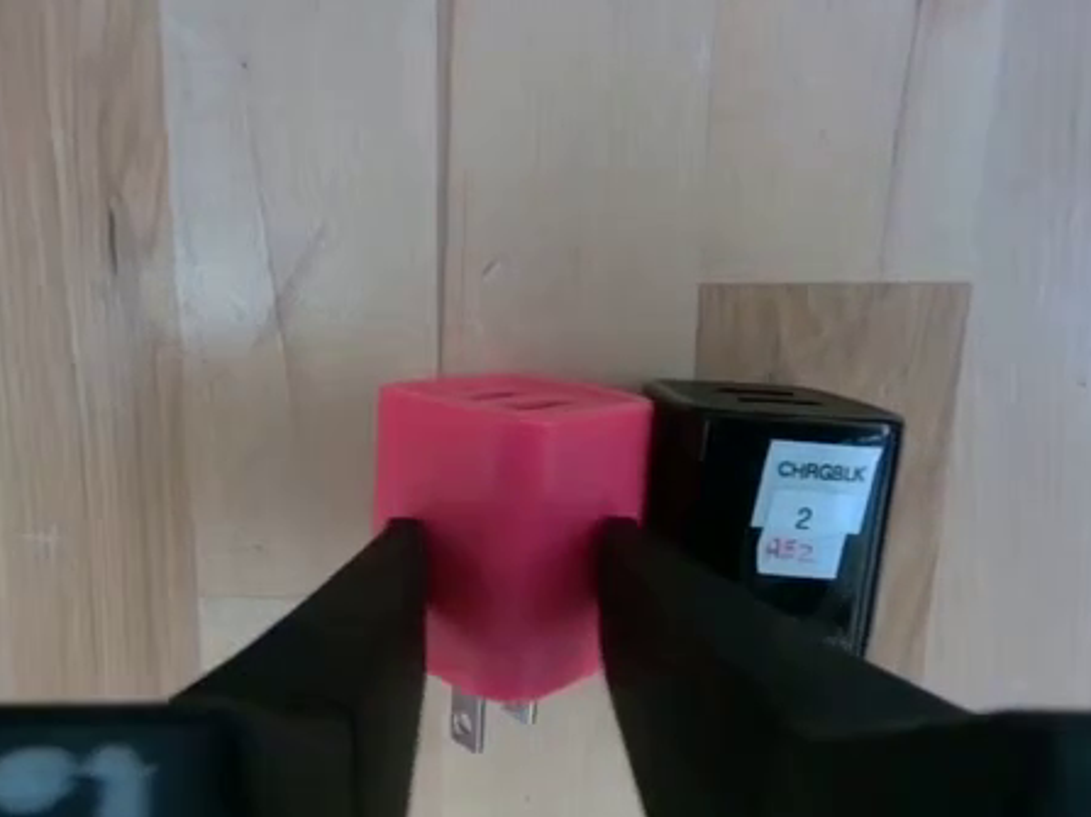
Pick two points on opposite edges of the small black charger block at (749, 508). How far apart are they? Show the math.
True size ≈ 2.8 cm
Endpoints: (647, 493), (885, 530)
Size in the image = √((885 - 647)² + (530 - 493)²) = 241 px
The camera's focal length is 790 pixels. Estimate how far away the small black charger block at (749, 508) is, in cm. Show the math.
Depth = focal length × true size / size in the image = 790 × 2.8 / 241 = 9.2 cm
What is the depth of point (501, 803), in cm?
14.2
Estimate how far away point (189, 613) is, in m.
0.134
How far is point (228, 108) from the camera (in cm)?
11.7
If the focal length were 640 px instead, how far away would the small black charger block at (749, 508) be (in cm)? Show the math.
Depth = focal length × true size / size in the image = 640 × 2.8 / 241 = 7.4 cm
